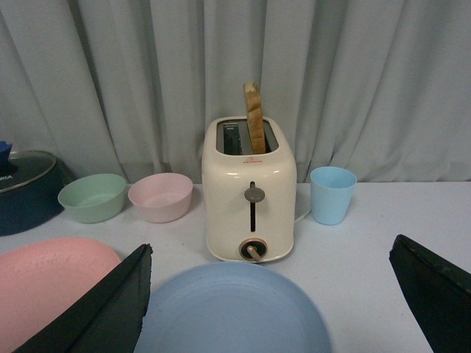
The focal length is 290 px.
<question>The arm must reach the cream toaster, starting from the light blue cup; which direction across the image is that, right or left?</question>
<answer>left</answer>
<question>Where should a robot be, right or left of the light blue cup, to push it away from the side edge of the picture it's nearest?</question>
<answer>right</answer>
